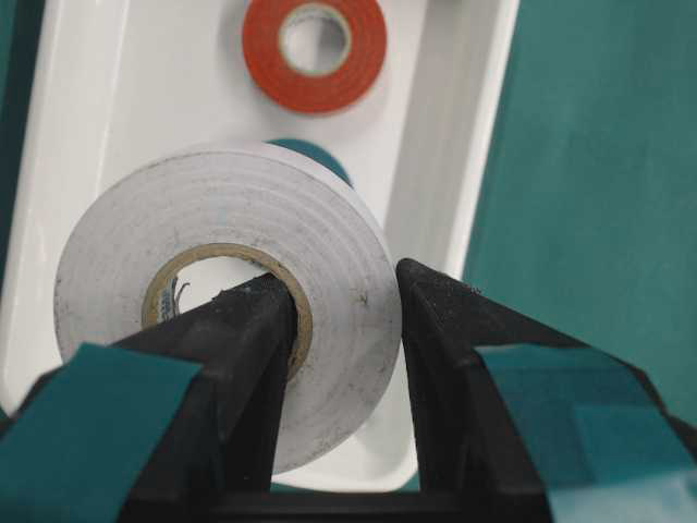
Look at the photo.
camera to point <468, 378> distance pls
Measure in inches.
3.7 in.
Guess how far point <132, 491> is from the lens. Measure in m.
0.070 m.
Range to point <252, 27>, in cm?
35.2 cm.
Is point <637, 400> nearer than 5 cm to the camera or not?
Nope.
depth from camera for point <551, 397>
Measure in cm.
8.9 cm.
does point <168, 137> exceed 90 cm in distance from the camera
Nope.
